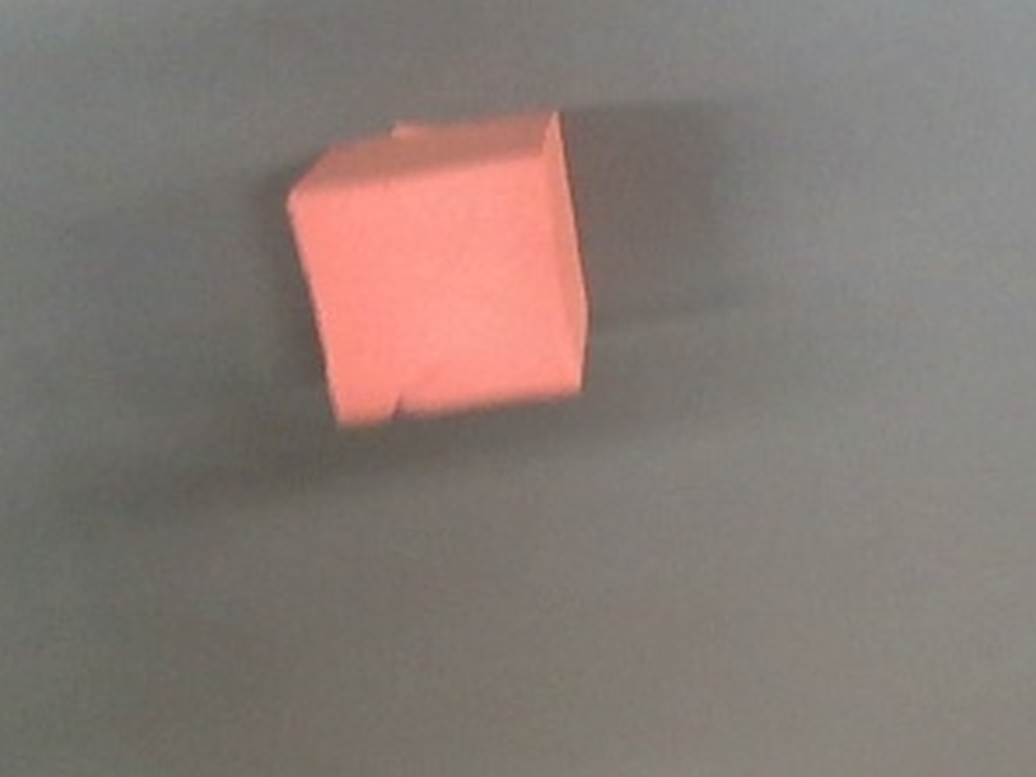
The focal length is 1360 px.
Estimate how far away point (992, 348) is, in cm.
39.7
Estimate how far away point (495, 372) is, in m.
0.337
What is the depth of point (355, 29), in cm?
36.5
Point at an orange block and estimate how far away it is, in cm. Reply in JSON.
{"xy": [435, 243], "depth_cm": 32.8}
